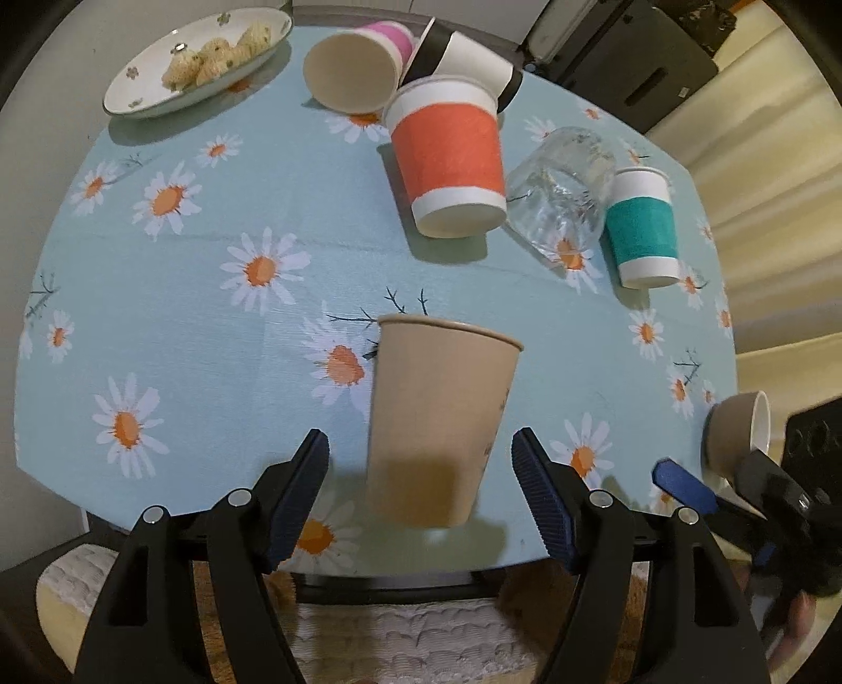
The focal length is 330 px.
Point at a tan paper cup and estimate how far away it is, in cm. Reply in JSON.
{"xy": [442, 376], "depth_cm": 12.5}
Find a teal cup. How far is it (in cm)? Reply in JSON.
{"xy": [638, 217], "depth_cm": 19.8}
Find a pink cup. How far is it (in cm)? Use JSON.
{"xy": [349, 86], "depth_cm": 17.7}
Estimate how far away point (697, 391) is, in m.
0.258
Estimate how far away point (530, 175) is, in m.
0.227
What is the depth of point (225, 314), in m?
0.162
